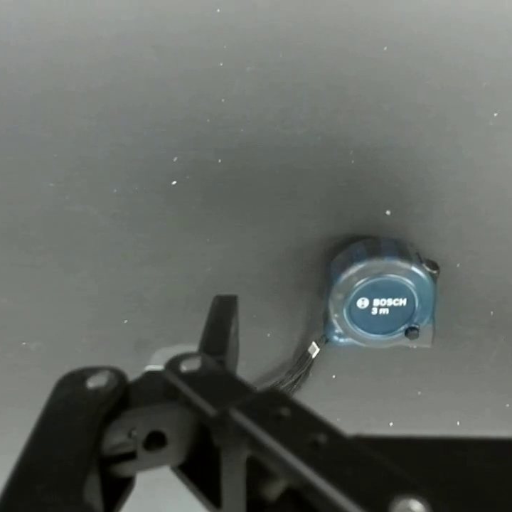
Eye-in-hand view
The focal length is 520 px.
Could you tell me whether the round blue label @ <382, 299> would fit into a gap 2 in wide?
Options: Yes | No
Yes
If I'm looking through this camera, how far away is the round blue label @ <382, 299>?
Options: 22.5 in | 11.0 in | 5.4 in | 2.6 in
11.0 in
